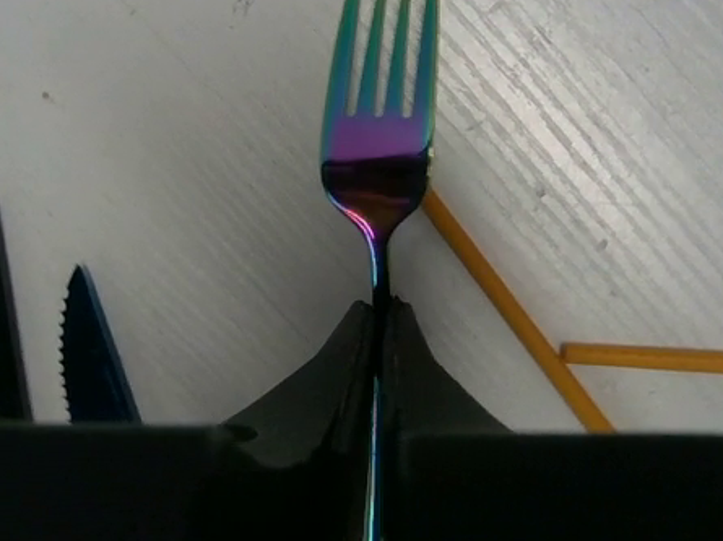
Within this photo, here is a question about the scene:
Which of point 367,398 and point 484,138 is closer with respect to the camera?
point 367,398

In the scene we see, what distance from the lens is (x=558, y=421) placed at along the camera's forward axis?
0.151 meters

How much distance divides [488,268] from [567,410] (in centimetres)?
4.0

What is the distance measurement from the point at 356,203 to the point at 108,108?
0.065 meters

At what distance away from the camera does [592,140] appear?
0.139 meters

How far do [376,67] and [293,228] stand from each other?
4.1 centimetres

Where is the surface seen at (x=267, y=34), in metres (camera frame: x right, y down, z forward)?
(-0.021, -0.053, 0.143)

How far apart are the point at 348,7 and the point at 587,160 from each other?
2.50 inches

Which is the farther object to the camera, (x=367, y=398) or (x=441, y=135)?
(x=441, y=135)

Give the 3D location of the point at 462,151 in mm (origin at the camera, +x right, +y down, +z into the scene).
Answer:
(23, -27, 143)

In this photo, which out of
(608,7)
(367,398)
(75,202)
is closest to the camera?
(367,398)

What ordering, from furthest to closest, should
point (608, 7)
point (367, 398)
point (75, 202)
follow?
point (75, 202), point (608, 7), point (367, 398)

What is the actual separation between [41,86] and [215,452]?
143 mm

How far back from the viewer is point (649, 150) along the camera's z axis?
13.8 cm

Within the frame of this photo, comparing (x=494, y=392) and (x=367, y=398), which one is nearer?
(x=367, y=398)

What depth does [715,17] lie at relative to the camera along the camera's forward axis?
0.431ft

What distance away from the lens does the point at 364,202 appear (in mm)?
133

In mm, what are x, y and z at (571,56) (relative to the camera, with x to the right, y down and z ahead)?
(47, -48, 136)

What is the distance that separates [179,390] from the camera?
0.526 ft

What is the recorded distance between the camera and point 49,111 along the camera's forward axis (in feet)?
0.499

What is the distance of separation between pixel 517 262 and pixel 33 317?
118mm

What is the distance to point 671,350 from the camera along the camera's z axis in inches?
5.67

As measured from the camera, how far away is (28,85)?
15.2cm
